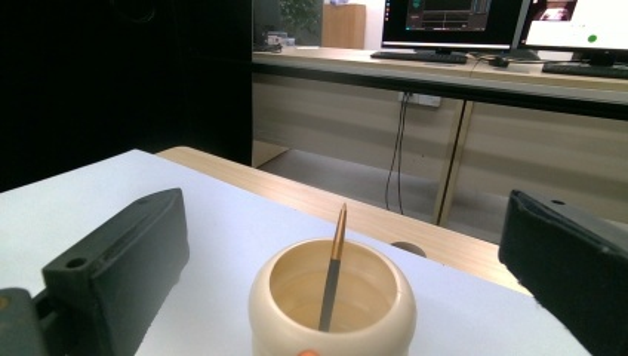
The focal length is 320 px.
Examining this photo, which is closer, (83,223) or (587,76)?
(83,223)

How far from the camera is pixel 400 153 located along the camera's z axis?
1.487 meters

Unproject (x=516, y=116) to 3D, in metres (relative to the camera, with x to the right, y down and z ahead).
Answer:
(0.774, -0.230, 1.219)

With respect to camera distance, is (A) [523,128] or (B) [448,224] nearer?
(A) [523,128]

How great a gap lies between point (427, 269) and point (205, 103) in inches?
55.23

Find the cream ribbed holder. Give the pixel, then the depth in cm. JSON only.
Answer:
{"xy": [372, 304], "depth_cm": 24.1}

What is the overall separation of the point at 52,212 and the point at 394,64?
3.996 feet

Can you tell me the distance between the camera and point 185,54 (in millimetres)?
1460

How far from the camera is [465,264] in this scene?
0.380 m

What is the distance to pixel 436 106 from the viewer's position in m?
1.320

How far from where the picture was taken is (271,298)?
0.597 ft

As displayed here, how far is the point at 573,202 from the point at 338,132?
3.316ft

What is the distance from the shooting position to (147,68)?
4.683 ft

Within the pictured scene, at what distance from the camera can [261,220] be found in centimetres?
42.6

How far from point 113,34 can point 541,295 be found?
63.03 inches

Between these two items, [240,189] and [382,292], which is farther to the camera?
[240,189]

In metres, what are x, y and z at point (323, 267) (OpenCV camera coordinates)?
(0.007, 0.066, 0.233)

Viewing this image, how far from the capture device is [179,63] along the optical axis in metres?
1.477
